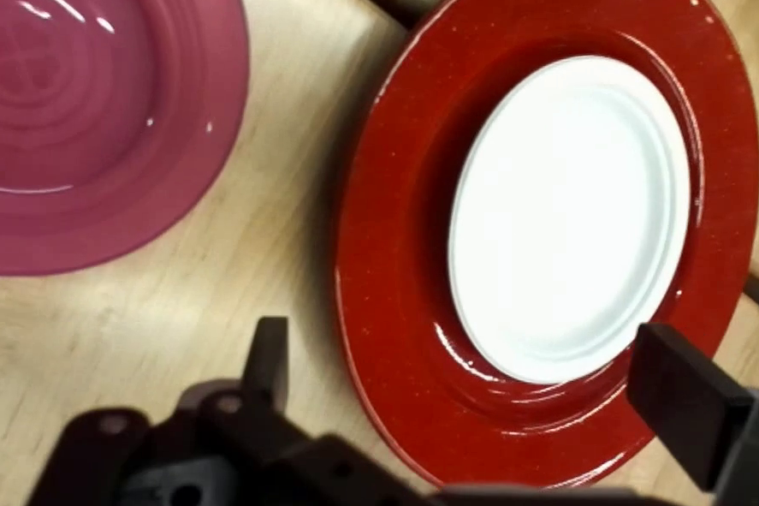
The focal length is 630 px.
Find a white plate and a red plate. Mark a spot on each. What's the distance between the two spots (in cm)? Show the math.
White plate: at (573, 189), depth ≈ 30.2 cm
Red plate: at (478, 426), depth ≈ 29.3 cm
Difference across the image ≈ 12.2 cm
Depth difference = 30.2 − 29.3 = 0.9 cm
Distance = √(difference across the image² + depth difference²) = √(12.2² + 0.9²) = 12.2 cm
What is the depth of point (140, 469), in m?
0.099
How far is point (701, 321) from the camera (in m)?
0.344
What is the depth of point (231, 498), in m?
0.114
